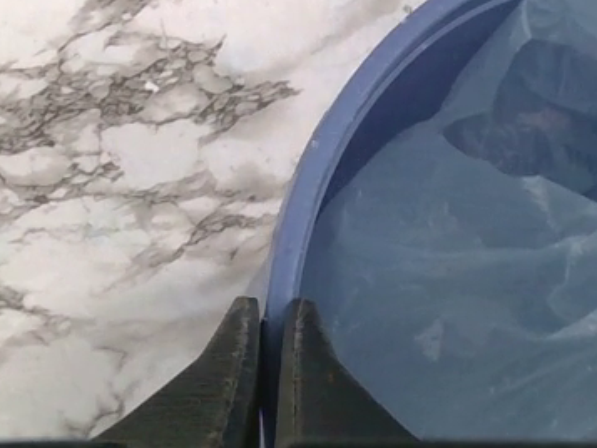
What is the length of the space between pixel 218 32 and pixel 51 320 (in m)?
0.202

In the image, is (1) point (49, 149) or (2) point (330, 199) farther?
(1) point (49, 149)

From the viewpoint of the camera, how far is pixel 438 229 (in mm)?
174

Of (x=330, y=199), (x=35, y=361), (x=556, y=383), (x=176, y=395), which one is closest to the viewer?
(x=176, y=395)

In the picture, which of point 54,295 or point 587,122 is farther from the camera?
point 54,295

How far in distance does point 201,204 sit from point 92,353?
0.104m

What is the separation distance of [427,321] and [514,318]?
19 mm

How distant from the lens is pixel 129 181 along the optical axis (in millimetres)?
423

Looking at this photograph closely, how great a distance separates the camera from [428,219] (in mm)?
176

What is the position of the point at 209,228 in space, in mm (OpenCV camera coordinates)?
(-52, 2, 429)

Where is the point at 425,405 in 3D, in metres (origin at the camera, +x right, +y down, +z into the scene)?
(0.028, 0.040, 0.158)

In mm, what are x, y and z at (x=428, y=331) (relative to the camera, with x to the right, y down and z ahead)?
(29, 24, 163)

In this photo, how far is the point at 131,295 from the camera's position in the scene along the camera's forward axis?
40.9 cm

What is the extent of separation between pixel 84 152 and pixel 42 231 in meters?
0.051

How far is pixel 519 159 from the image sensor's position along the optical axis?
0.617 ft

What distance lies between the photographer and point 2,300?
39.2 cm

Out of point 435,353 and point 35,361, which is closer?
point 435,353

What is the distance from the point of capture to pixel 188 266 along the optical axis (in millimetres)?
421

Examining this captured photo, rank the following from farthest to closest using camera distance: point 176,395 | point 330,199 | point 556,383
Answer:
point 330,199
point 556,383
point 176,395

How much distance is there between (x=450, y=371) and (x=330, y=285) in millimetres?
34

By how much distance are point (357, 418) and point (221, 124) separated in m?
0.372

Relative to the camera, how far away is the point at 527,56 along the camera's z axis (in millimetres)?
184

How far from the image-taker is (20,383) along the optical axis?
0.385m
